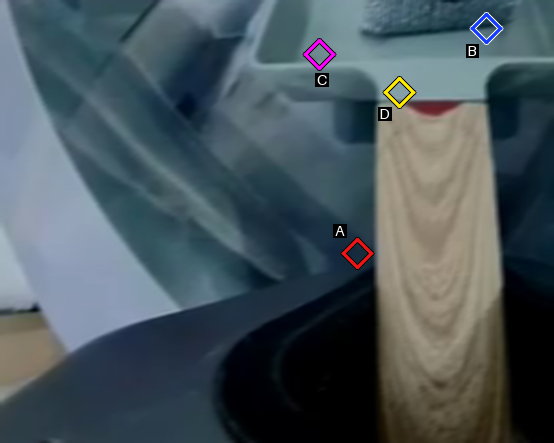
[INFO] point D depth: 10 cm
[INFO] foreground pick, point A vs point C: point C
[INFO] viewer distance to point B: 11 cm
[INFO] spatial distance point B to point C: 9 cm
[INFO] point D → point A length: 12 cm
